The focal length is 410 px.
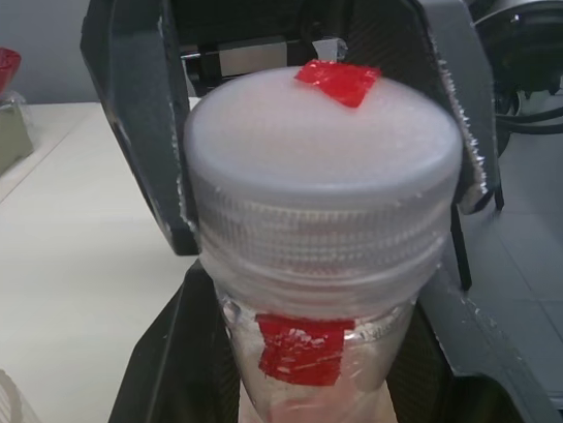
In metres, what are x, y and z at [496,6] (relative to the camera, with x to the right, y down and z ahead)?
(0.099, -0.094, 0.191)

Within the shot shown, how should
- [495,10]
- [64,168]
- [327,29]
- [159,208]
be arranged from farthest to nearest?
[64,168], [495,10], [327,29], [159,208]

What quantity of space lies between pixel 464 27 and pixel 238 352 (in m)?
0.06

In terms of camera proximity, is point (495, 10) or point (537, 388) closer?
point (537, 388)

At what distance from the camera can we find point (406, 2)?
0.225 ft

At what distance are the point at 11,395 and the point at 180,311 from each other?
0.368 feet

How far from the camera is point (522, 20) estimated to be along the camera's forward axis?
18.8 centimetres

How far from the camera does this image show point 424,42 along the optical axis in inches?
2.54

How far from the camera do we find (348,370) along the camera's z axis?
64 millimetres

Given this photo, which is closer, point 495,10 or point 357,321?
point 357,321

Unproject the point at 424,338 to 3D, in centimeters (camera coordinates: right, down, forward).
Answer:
(2.1, 1.9, 6.1)

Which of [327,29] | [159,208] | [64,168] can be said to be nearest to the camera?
[159,208]

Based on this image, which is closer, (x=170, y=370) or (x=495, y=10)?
(x=170, y=370)

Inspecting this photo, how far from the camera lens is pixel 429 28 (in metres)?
0.07

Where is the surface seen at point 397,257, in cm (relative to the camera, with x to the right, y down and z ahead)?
(1.4, 0.6, 5.1)

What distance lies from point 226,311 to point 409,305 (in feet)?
0.09

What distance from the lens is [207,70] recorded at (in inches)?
4.47

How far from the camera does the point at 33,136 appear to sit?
510 millimetres

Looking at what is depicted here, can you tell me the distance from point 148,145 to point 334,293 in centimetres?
3.2

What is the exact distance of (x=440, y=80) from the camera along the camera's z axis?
62 mm

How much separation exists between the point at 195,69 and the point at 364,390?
3.56 inches

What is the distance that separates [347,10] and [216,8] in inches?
1.25

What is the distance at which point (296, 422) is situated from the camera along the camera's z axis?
70mm
